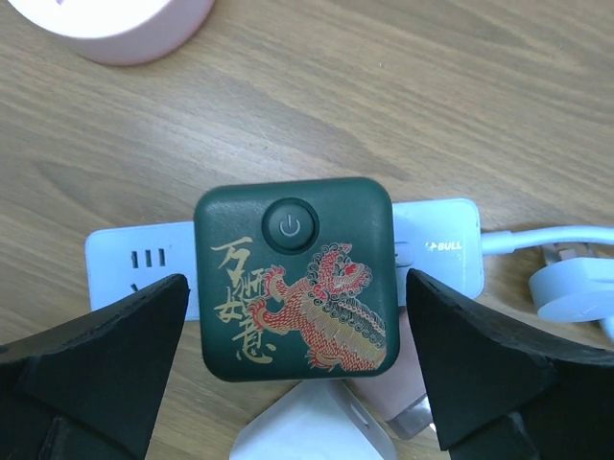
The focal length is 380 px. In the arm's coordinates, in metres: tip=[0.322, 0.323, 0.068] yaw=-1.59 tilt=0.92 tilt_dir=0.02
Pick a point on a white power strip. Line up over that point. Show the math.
White power strip: pixel (129, 259)
Spot straight below the gripper: (295, 281)
Gap right in the image ≈ -0.074 m
Gap up in the image ≈ 0.010 m
Image right, in the arm's axes = (cos(yaw), sin(yaw)) = (cos(-1.59), sin(-1.59)) = (-0.019, -1.000)
Image up, in the arm's axes = (-sin(yaw), cos(yaw)) = (1.000, -0.019)
Move = gap right × image right + gap up × image up = -0.074 × (-0.019, -1.000) + 0.010 × (1.000, -0.019) = (0.011, 0.074) m
Target = tip + move = (0.322, 0.323) + (0.011, 0.074) = (0.333, 0.397) m
Distance to move = √(0.011² + 0.074²) = 0.075 m
Lined up before the move (within 0.02 m)? 0.075 ≥ 0.02, so no
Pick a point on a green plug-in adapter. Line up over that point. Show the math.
Green plug-in adapter: pixel (293, 278)
Spot straight below the gripper: (295, 281)
Gap right in the image ≈ 0.004 m
Gap up in the image ≈ 0.005 m
Image right, in the arm's axes = (cos(yaw), sin(yaw)) = (cos(-1.59), sin(-1.59)) = (-0.019, -1.000)
Image up, in the arm's axes = (-sin(yaw), cos(yaw)) = (1.000, -0.019)
Move = gap right × image right + gap up × image up = 0.004 × (-0.019, -1.000) + 0.005 × (1.000, -0.019) = (0.005, -0.004) m
Target = tip + move = (0.322, 0.323) + (0.005, -0.004) = (0.327, 0.319) m
Distance to move = √(0.005² + (-0.004)²) = 0.006 m
Lined up before the move (within 0.02 m)? 0.006 < 0.02, so yes
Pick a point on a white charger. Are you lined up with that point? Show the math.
White charger: pixel (317, 431)
Spot straight below the gripper: (295, 281)
Gap right in the image ≈ 0.007 m
Gap up in the image ≈ -0.066 m
Image right, in the arm's axes = (cos(yaw), sin(yaw)) = (cos(-1.59), sin(-1.59)) = (-0.019, -1.000)
Image up, in the arm's axes = (-sin(yaw), cos(yaw)) = (1.000, -0.019)
Move = gap right × image right + gap up × image up = 0.007 × (-0.019, -1.000) + (-0.066) × (1.000, -0.019) = (-0.066, -0.006) m
Target = tip + move = (0.322, 0.323) + (-0.066, -0.006) = (0.256, 0.317) m
Distance to move = √((-0.066)² + (-0.006)²) = 0.066 m
Lined up (within 0.02 m)? 0.066 ≥ 0.02, so no
